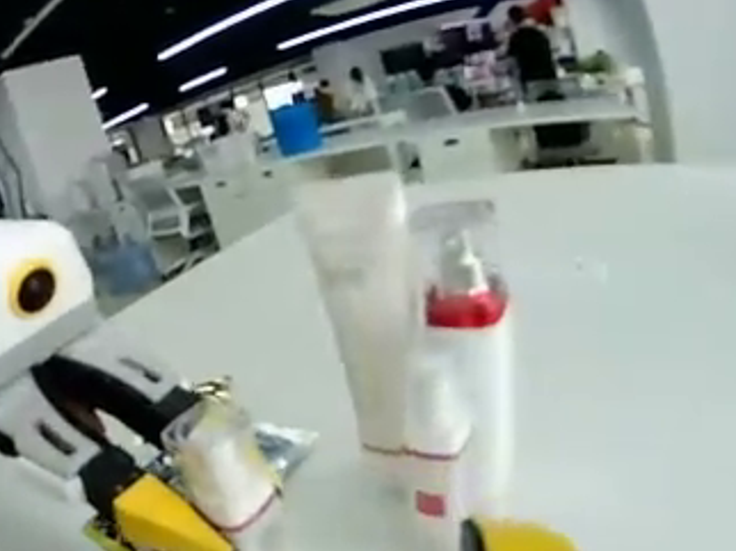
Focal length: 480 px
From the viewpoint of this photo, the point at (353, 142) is 115in away.
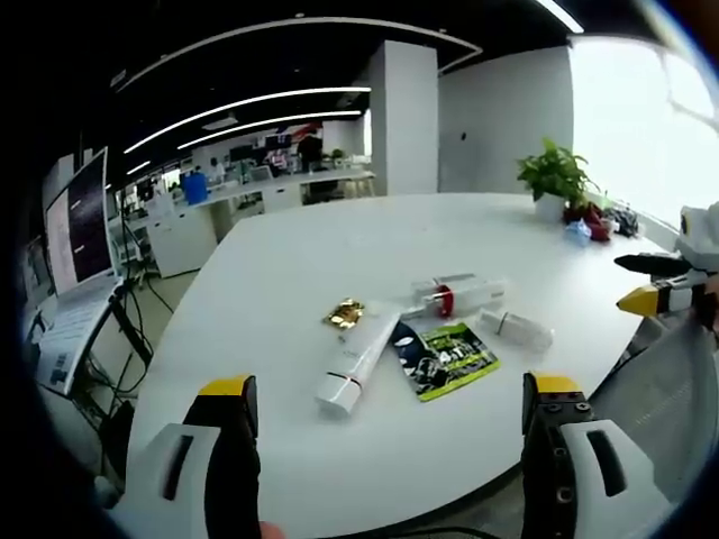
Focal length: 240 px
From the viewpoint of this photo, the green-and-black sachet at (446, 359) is 11in away.
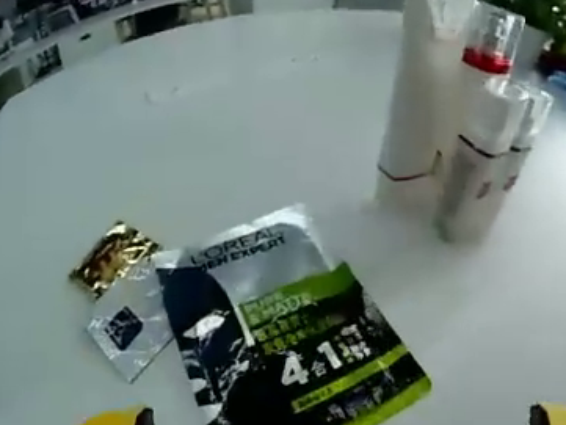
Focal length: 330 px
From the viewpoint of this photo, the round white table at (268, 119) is 14in away.
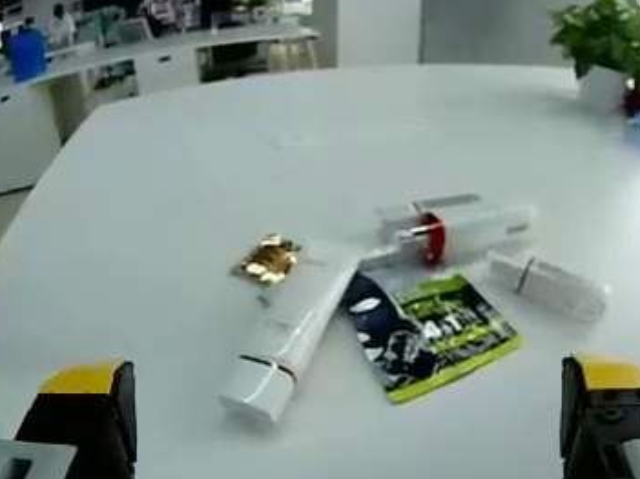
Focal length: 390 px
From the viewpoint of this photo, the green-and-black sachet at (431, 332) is 11in away.
